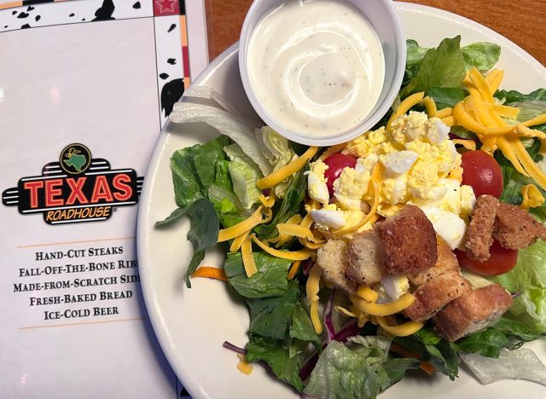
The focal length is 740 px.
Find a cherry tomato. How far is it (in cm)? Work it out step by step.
Location: (492, 263)
Edges: (459, 263), (517, 258)
Size in the image = √((517 - 459)² + (263 - 258)²) = 58 px
Actual size ≈ 2.5 cm
Depth = focal length · actual size / size in the image = 740 · 2.5 / 58 = 31.9 cm
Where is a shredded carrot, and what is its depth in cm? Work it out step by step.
Location: (413, 355)
Edges: (391, 344), (434, 372)
Size in the image = √((434 - 391)² + (372 - 344)²) = 51 px
Actual size ≈ 2.4 cm
Depth = focal length · actual size / size in the image = 740 · 2.4 / 51 = 34.8 cm
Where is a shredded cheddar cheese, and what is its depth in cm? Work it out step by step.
Location: (374, 205)
Edges: (350, 233), (380, 166)
Size in the image = √((380 - 350)² + (233 - 166)²) = 73 px
Actual size ≈ 3.1 cm
Depth = focal length · actual size / size in the image = 740 · 3.1 / 73 = 31.4 cm
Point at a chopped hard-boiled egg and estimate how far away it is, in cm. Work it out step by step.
Location: (398, 176)
Edges: (310, 183), (461, 173)
Size in the image = √((461 - 310)² + (183 - 173)²) = 151 px
Actual size ≈ 6.4 cm
Depth = focal length · actual size / size in the image = 740 · 6.4 / 151 = 31.4 cm
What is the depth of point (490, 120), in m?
0.32
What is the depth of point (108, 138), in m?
0.38
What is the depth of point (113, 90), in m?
0.39
